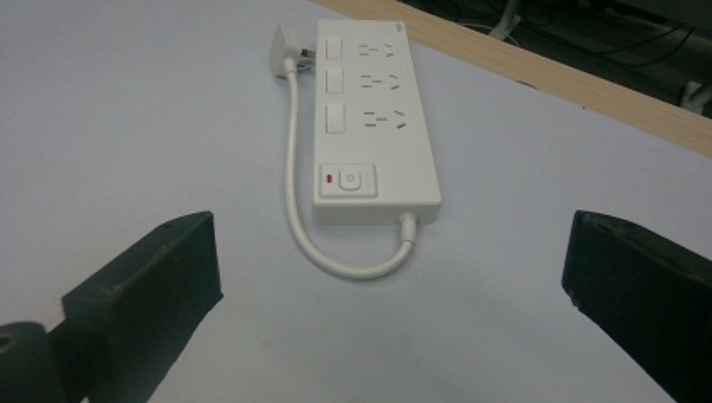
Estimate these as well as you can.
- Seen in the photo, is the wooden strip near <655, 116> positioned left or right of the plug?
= right
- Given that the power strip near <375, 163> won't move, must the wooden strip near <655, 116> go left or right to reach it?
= left
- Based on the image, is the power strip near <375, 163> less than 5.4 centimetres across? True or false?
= False.
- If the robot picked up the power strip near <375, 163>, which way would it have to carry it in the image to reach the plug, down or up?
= up
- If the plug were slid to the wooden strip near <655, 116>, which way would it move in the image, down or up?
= down
